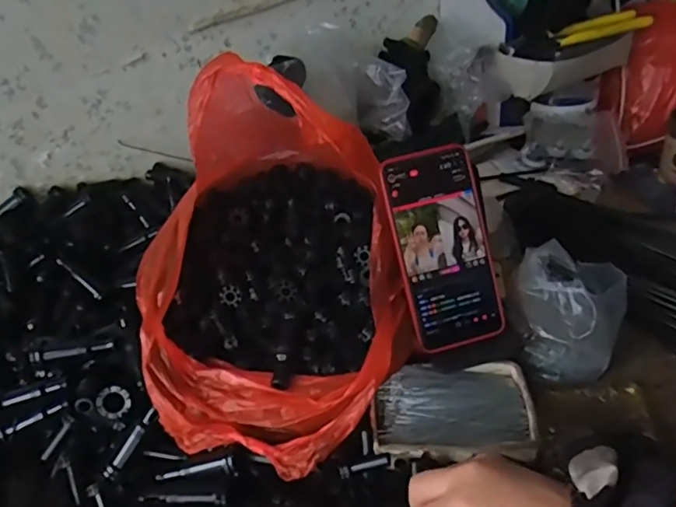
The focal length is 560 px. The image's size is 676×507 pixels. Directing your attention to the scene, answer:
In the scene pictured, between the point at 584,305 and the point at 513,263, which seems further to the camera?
the point at 513,263

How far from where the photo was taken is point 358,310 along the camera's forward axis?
0.48 metres

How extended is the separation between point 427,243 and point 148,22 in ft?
1.35

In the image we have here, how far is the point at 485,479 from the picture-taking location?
0.34 meters

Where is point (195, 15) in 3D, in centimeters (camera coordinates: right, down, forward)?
(-16.3, -27.3, 64.7)

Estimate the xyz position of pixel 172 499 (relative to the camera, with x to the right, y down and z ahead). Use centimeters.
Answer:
(-12.1, 17.9, 41.1)

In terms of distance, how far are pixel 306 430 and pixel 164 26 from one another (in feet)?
1.55

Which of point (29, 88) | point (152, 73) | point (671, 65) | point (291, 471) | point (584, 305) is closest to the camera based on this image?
point (291, 471)

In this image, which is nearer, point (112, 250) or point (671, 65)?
point (112, 250)

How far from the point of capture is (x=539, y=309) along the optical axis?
493mm

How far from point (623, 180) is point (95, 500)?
72.2 centimetres

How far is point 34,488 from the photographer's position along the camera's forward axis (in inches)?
16.81

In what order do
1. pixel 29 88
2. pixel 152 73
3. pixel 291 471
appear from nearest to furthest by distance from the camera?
pixel 291 471 → pixel 29 88 → pixel 152 73

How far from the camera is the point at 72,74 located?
0.61m

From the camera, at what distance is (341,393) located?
0.42 m

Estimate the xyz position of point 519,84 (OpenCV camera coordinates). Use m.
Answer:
(0.241, -0.225, 0.748)

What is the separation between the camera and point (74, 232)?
618 mm

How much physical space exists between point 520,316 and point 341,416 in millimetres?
183

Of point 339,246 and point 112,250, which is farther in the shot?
point 112,250

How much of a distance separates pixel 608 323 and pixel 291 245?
0.945ft

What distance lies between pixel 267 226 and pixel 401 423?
0.22m

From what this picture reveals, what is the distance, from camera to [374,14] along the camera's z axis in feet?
2.57

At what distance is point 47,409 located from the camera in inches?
17.65
